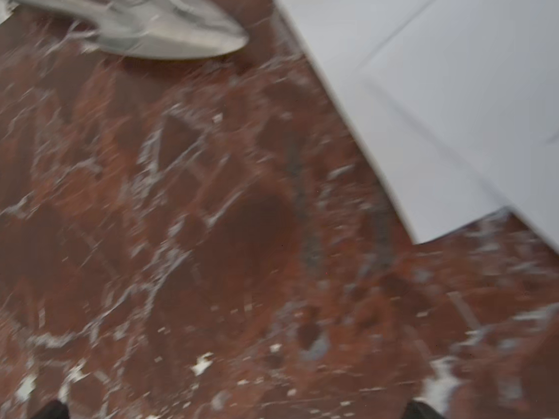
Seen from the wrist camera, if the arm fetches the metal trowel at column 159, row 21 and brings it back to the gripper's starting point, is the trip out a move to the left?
Yes.
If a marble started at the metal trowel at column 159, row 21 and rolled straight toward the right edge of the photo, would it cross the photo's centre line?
Yes.
